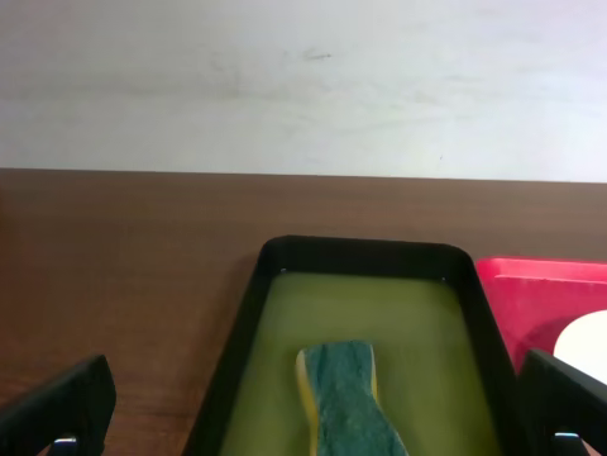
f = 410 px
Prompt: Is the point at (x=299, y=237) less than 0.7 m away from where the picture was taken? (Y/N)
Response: Y.

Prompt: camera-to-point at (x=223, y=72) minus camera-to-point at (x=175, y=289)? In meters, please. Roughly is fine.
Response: That's about 0.18 m.

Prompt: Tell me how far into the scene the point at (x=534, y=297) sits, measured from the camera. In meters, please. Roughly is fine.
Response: Roughly 0.37 m.

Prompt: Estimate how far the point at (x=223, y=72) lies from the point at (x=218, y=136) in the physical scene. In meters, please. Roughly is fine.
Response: Just about 0.09 m.

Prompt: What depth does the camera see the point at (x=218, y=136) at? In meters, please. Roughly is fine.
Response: About 0.62 m from the camera.

